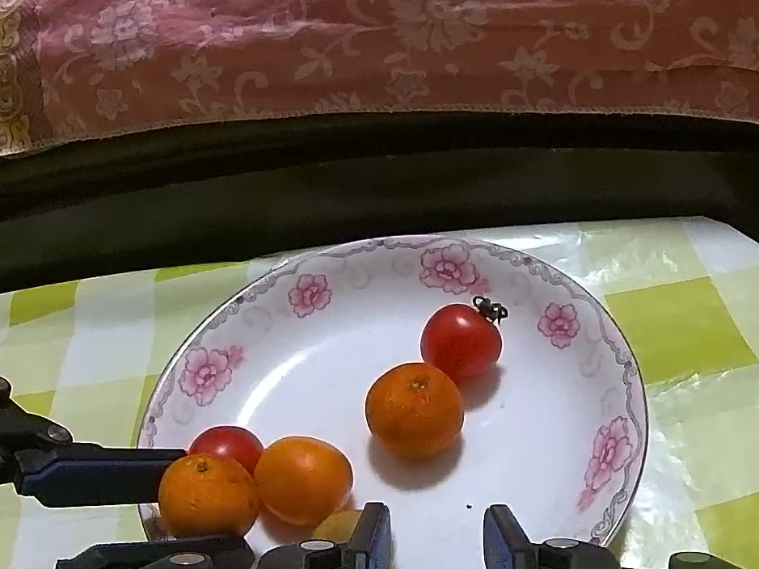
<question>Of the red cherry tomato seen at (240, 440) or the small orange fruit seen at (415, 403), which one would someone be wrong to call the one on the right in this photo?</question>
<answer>The red cherry tomato</answer>
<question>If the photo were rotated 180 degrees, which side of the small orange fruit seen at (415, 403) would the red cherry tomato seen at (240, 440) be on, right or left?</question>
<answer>Right</answer>
